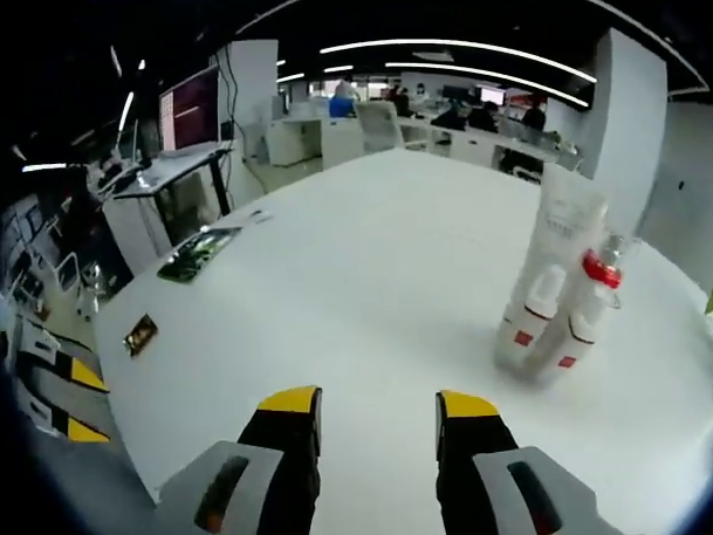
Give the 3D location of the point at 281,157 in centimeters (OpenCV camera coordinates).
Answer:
(-111.3, -160.7, 326.2)

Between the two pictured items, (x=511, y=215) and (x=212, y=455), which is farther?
(x=511, y=215)

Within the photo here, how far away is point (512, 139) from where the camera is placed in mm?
2149

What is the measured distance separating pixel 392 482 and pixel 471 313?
0.663 feet

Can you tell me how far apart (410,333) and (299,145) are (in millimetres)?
3739

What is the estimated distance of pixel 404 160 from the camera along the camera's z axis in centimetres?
79.8

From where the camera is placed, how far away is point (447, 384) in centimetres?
19.6

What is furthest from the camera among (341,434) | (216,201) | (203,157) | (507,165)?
(507,165)

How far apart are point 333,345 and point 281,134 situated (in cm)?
357.6

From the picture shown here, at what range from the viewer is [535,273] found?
0.160m

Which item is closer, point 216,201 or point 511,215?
point 511,215

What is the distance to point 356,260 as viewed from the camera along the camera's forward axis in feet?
1.134

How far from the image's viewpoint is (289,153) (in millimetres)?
3310

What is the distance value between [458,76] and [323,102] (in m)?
3.327

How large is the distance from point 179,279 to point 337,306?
0.266 m

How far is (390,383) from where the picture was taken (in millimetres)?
202

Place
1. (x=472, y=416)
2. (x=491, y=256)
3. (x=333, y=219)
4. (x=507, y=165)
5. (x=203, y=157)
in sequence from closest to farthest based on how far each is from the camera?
(x=472, y=416)
(x=491, y=256)
(x=333, y=219)
(x=203, y=157)
(x=507, y=165)

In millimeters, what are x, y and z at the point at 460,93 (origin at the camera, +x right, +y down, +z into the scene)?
(1988, -3557, 3751)

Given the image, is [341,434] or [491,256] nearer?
[341,434]

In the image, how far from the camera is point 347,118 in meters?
2.319

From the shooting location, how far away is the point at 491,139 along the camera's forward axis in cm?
175.5

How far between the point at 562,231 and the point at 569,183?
1.47 inches

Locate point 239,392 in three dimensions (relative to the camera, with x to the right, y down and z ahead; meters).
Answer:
(-0.112, 0.115, 0.192)
